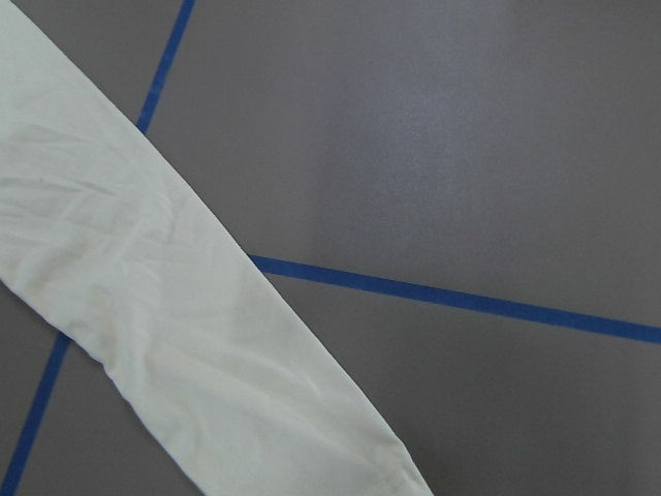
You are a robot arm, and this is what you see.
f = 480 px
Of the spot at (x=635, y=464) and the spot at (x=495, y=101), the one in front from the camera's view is the spot at (x=635, y=464).
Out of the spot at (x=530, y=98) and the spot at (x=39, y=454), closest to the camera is the spot at (x=39, y=454).
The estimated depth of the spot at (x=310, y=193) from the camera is 12.8 inches.
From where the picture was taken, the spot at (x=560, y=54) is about 13.6 inches away.
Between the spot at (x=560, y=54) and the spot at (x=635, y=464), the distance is 10.8 inches.
